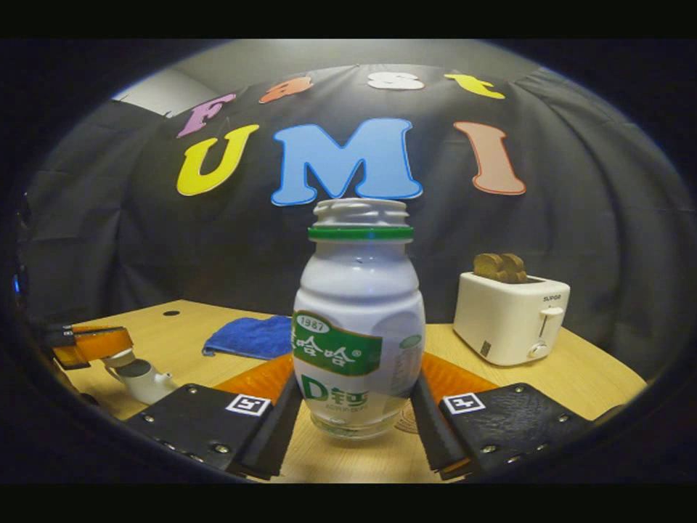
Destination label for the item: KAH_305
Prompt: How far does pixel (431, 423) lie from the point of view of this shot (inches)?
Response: 2.2 inches

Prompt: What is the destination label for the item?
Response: KAH_305

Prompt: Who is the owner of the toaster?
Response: The photo does not show who owns the toaster.

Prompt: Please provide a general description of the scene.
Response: A white bottle with a green label stands between the two jaws of a gripper at a wooden table. A blue cloth and a white toaster holding bread are also on the table. Colourful letters are mounted on a dark curtain in the background.

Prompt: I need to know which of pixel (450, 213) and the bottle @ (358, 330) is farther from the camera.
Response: Pixel (450, 213)

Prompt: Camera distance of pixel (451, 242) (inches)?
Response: 17.7 inches

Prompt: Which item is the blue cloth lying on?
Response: The blue cloth is lying on the wooden table.

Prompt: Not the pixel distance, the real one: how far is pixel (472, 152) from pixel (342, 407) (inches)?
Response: 23.5 inches

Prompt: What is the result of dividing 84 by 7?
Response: Dividing 84 by 7 gives 12.

